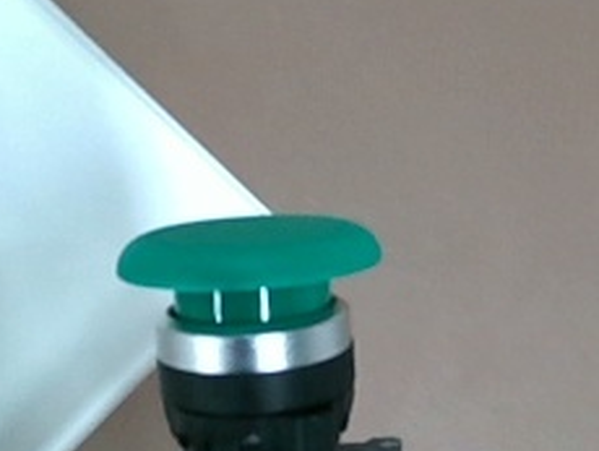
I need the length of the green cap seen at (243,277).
0.034 m

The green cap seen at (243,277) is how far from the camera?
0.137 m

